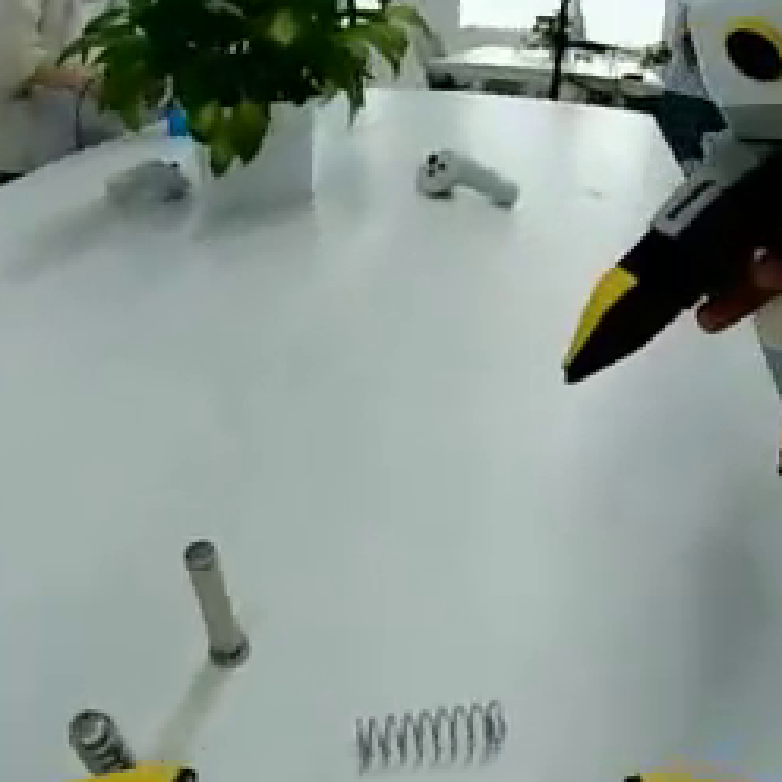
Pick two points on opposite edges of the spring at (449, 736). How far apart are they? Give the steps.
Actual span ≈ 5.4 cm
Opposite edges: (358, 746), (506, 730)
Span in pixels = sqrt((506 - 358)^2 + (746 - 730)^2) = 149 px
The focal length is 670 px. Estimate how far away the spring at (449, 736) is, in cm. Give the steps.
Depth = focal length * actual span / span in pixels = 670 * 5.4 / 149 = 24.3 cm
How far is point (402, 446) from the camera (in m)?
0.366
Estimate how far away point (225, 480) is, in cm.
34.2
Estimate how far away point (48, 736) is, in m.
0.218
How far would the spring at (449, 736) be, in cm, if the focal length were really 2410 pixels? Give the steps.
Depth = focal length * actual span / span in pixels = 2410 * 5.4 / 149 = 87.3 cm
